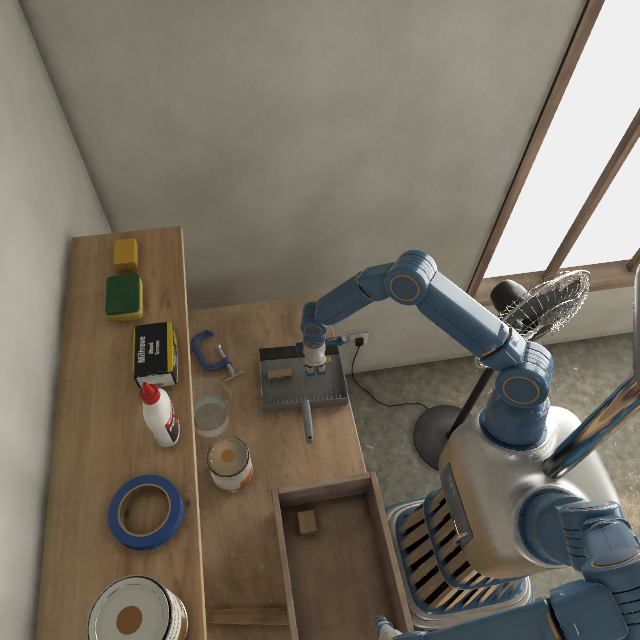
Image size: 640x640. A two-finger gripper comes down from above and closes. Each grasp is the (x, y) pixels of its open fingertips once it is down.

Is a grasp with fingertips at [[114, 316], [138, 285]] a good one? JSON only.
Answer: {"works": false, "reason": "too_narrow"}

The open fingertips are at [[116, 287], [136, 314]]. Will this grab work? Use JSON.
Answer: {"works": false, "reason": "too_narrow"}

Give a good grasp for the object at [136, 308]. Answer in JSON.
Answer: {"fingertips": [[104, 301], [148, 298]]}

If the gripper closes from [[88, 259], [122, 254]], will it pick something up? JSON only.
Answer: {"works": false, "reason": "finger_hits_object"}

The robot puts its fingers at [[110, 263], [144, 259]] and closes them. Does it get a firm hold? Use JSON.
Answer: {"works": true}

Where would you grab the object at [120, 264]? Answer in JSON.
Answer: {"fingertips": [[111, 258], [143, 255]]}

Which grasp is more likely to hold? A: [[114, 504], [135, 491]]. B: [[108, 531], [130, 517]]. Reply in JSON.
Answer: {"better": "B", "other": "too_narrow"}

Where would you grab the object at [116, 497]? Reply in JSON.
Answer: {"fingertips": [[160, 501], [180, 483]]}

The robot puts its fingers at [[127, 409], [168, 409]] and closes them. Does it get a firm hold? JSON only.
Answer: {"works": false, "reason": "misses"}

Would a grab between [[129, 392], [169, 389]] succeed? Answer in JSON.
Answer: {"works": true}

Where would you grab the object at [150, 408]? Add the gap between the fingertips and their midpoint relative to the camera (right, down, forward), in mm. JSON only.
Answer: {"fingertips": [[137, 403], [162, 385]], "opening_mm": 46, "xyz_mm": [-262, 115, 848]}

